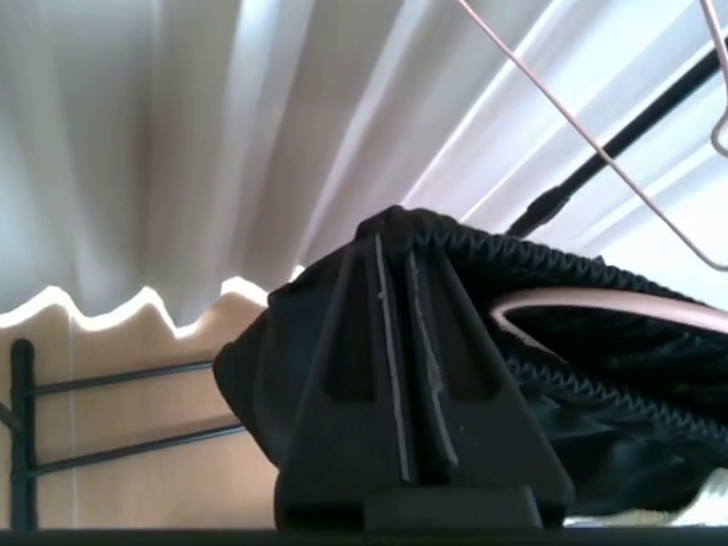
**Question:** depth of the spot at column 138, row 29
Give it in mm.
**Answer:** approx. 610 millimetres

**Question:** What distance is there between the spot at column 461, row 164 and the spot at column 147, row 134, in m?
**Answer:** approx. 0.577 metres

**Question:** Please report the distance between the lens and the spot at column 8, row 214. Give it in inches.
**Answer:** approx. 34.0 inches

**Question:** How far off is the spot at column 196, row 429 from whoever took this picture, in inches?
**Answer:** approx. 47.8 inches

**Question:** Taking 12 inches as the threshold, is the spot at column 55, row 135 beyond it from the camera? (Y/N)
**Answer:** Y

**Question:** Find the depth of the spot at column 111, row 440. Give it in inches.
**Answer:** approx. 44.5 inches

